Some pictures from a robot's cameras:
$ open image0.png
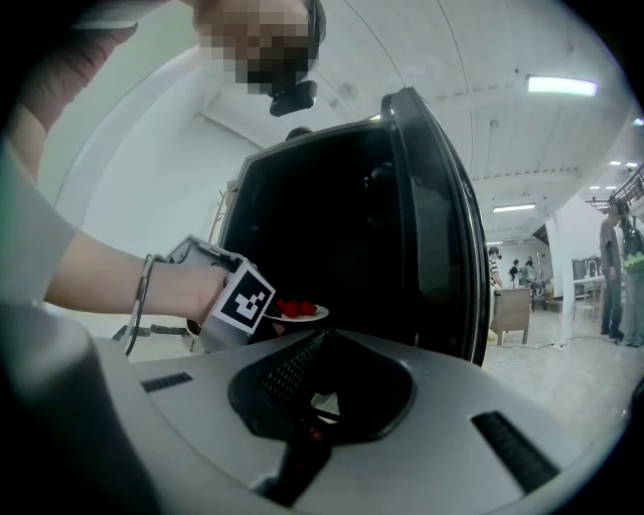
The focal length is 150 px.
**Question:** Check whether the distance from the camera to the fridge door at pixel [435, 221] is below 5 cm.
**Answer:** Nope.

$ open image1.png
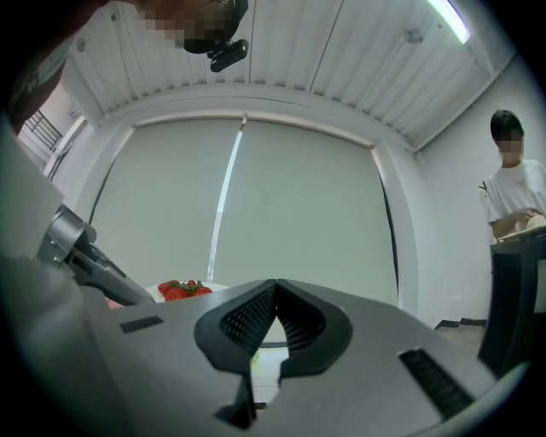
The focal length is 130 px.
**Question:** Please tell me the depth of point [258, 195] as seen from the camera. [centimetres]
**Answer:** Somewhere near 100.4 cm.

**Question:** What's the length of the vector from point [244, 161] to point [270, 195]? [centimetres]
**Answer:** About 41.1 cm, straight-line.

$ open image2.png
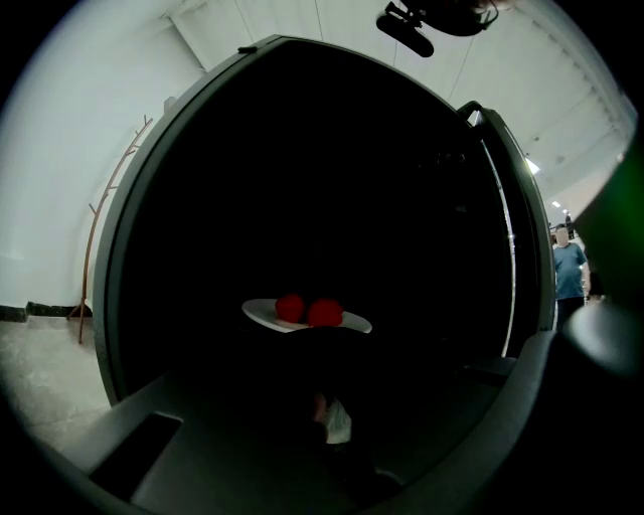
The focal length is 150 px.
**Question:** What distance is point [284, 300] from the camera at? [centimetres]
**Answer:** 13.8 cm.

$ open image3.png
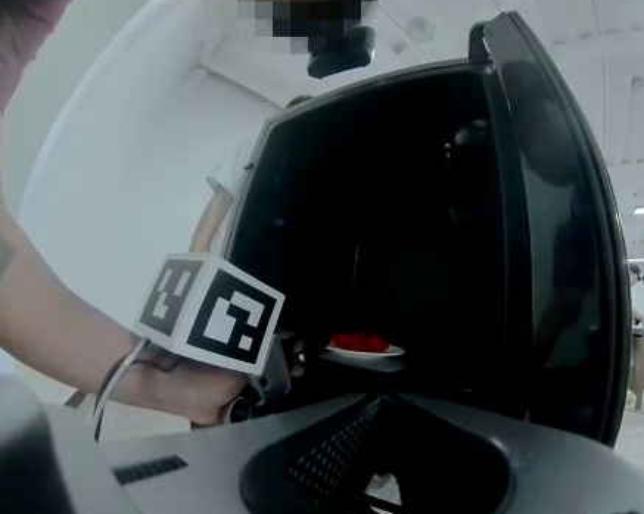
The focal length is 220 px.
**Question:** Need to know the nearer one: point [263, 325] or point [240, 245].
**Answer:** It looks like point [263, 325] is nearer.

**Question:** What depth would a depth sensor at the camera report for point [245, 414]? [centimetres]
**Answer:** I'd say 15.7 cm.

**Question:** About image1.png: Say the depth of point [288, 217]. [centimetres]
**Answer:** I'd say 98.2 cm.

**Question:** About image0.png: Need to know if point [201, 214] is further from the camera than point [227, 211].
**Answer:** Yep.

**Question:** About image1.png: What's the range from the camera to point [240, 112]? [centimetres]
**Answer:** I'd say 121.9 cm.

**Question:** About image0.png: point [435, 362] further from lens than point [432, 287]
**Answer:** Nope.

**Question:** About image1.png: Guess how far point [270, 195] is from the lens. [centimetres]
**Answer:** It's about 101.6 cm away.

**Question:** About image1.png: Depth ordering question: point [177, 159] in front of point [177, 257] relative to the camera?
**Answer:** Nope.

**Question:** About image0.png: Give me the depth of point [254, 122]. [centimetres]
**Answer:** That's 156.1 cm.

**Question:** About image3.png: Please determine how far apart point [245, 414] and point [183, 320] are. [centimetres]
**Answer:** The distance is about 9.8 cm.

